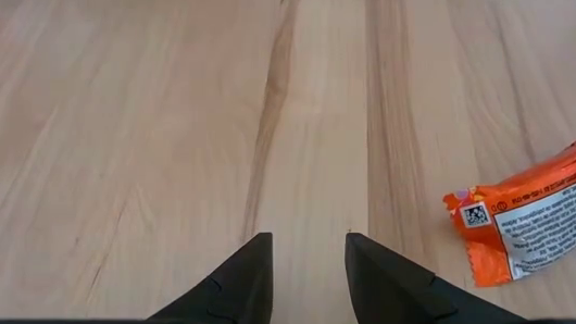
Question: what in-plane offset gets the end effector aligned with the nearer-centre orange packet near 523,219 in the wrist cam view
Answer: 7.7 centimeters to the right and 0.3 centimeters up, roughly.

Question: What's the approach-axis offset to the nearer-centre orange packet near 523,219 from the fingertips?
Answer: It's 1.8 centimeters.

